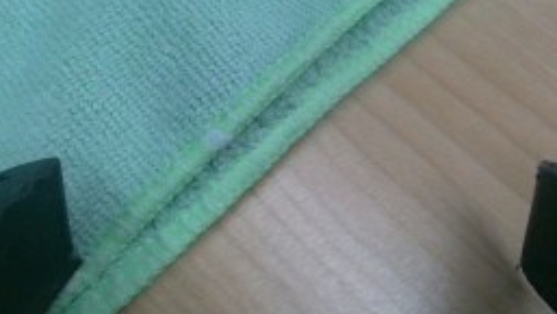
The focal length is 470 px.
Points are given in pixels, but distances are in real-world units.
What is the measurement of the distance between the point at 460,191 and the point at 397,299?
0.097ft

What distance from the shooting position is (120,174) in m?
0.10

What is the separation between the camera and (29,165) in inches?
3.01

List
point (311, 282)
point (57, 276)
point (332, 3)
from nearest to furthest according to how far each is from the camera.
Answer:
point (57, 276), point (311, 282), point (332, 3)

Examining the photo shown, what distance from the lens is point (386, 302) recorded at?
9.8cm

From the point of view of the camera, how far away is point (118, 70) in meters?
0.11

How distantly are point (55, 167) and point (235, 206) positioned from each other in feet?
0.13

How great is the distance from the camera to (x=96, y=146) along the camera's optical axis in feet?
0.34

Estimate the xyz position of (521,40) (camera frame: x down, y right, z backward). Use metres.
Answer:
(-0.031, 0.065, -0.129)

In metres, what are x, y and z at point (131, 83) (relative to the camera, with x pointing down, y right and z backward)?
(-0.017, -0.035, -0.109)

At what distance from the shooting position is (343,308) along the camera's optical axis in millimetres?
97

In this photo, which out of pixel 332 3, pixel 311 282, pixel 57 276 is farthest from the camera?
pixel 332 3

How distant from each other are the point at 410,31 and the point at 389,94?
0.063 feet

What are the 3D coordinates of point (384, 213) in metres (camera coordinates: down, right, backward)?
(0.012, 0.023, -0.106)

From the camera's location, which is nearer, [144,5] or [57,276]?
[57,276]

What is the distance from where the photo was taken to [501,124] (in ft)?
0.39

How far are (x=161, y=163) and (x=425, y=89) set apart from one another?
6.7cm

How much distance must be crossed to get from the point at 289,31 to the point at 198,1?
0.03 meters

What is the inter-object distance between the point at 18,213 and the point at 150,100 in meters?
0.05

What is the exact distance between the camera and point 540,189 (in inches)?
3.23

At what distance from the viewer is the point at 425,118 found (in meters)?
0.12

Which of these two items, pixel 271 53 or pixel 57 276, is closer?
pixel 57 276

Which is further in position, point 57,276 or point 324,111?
point 324,111
